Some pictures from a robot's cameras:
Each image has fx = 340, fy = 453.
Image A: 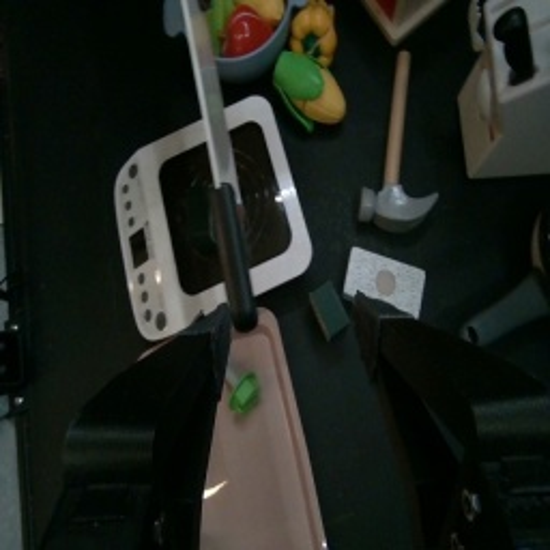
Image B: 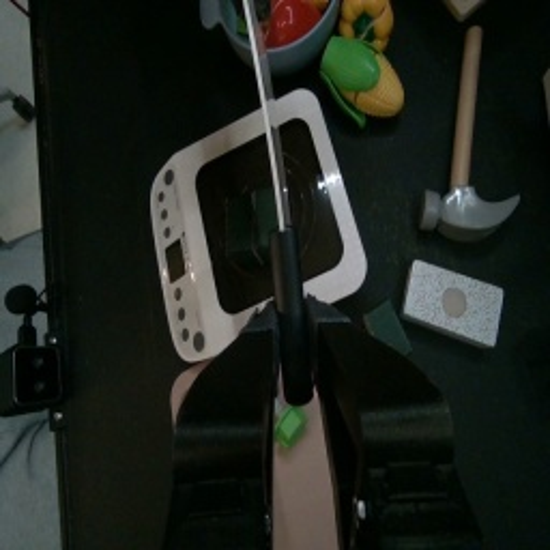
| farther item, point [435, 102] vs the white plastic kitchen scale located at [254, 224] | point [435, 102] |
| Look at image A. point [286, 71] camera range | 359 mm |
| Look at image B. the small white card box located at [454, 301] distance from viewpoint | 278 mm |
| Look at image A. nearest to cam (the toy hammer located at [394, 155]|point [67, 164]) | the toy hammer located at [394, 155] |
